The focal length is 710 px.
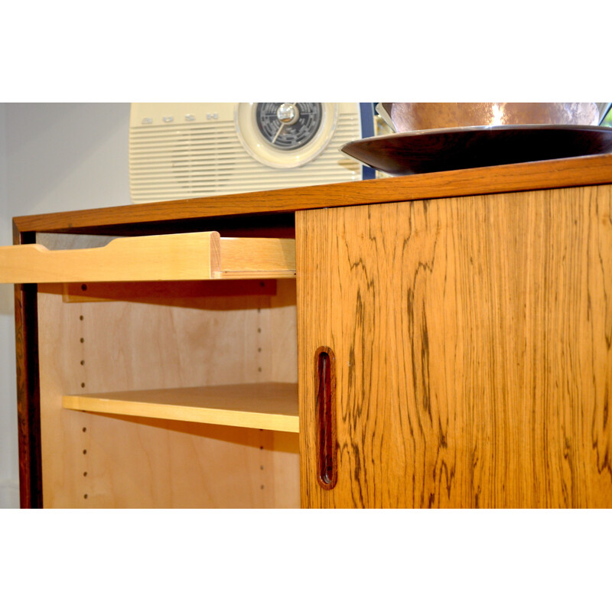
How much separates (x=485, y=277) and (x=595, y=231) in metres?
0.10

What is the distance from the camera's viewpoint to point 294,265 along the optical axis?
2.65 feet

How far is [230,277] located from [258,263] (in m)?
0.04

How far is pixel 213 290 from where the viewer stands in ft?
4.23

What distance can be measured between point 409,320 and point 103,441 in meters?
0.64

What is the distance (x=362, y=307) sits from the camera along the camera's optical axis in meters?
0.71

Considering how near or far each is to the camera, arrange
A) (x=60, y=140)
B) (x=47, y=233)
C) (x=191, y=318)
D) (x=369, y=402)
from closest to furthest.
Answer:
(x=369, y=402), (x=47, y=233), (x=191, y=318), (x=60, y=140)

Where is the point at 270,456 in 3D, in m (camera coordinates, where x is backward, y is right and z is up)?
(-1.35, -0.07, -0.28)

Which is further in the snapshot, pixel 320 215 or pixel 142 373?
pixel 142 373

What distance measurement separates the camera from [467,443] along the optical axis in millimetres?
655

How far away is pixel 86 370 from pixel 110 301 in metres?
0.12

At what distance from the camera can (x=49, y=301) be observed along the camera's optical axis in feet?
3.41

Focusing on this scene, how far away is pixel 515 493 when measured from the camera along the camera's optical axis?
0.64m

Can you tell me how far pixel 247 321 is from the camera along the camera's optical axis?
133 centimetres

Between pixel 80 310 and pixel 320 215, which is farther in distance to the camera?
pixel 80 310

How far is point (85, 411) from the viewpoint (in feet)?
3.58

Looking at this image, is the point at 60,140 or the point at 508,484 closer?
the point at 508,484

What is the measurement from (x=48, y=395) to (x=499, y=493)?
68 cm

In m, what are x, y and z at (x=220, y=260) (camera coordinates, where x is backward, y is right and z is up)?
(-0.72, -0.09, 0.05)

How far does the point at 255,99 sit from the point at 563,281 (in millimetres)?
663

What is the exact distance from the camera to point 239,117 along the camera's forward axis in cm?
111

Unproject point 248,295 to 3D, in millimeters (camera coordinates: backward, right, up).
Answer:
(-1327, -108, 19)

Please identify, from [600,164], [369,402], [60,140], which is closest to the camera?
[600,164]
